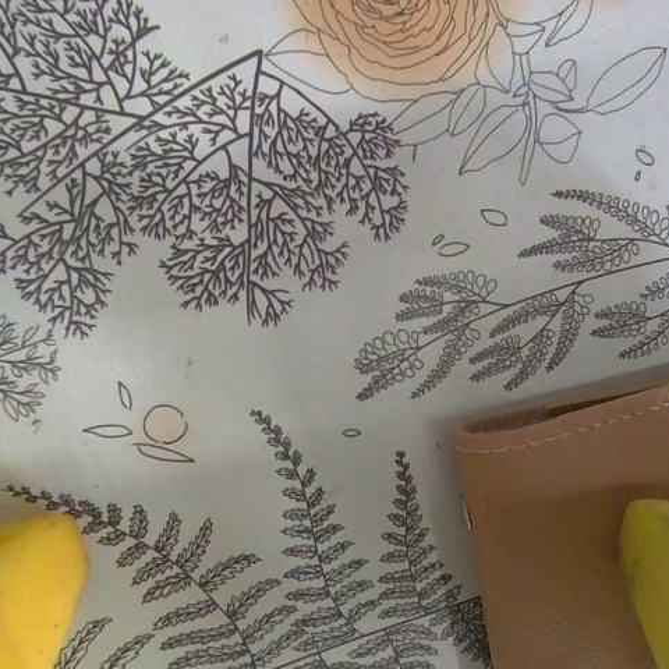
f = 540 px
Aligning the claw with the salmon-brown wallet in the gripper's frame takes 1.4 inches right and 0.3 inches up.
The along-axis distance from the fingertips to the salmon-brown wallet works out to 0.3 inches.
